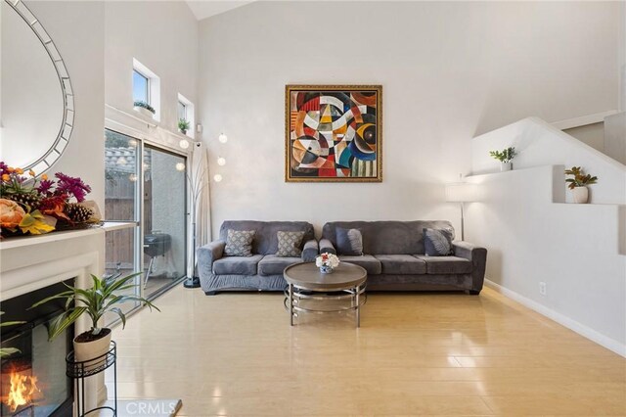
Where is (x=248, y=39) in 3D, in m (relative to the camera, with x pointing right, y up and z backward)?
(-1.04, 2.73, -4.55)

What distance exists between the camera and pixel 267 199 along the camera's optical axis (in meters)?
4.59

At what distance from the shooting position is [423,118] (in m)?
4.59

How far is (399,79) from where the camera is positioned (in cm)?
457

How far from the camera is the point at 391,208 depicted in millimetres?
4590

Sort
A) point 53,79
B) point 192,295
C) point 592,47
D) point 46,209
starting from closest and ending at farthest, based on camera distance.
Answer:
point 46,209 < point 53,79 < point 192,295 < point 592,47

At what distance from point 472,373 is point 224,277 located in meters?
2.85

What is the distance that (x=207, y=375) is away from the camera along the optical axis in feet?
6.68

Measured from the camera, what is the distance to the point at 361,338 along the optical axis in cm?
256

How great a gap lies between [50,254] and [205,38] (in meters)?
4.35

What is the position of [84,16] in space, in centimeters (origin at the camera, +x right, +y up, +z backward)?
(-141, 118, -173)

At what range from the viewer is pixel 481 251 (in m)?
3.61

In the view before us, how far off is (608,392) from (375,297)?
2.13 m

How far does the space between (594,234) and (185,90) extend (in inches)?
203

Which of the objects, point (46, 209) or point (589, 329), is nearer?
point (46, 209)

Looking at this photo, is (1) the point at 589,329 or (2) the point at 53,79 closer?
(2) the point at 53,79

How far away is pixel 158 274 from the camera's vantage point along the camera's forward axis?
378cm

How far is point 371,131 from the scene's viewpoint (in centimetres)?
455

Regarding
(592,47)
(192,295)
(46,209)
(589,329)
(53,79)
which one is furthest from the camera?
(592,47)

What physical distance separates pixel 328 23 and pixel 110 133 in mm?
3628

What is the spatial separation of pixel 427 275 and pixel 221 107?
4.01m

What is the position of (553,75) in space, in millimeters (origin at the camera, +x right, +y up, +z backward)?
(3879, 2141, -4543)

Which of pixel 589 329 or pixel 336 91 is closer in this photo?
pixel 589 329
